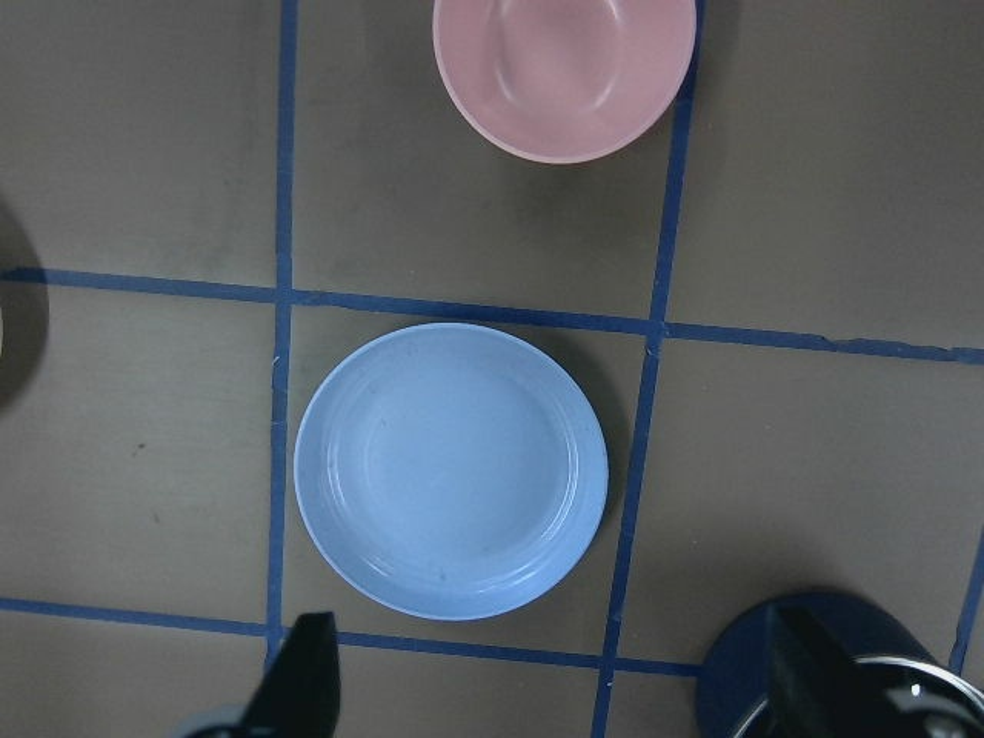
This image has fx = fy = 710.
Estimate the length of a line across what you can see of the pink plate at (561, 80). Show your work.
Actual size ~ 12.4 cm
Opposite edges: (443, 81), (681, 81)
Apparent size = 681 - 443 = 238 px
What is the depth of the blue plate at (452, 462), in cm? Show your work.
Actual size ~ 19.8 cm
Opposite edges: (295, 471), (606, 471)
Apparent size = 606 - 295 = 311 px
Distance = focal length * actual size / apparent size = 710 * 19.8 / 311 = 45.2 cm
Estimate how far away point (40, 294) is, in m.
0.461
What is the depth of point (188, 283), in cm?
45.6
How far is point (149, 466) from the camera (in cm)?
48.4
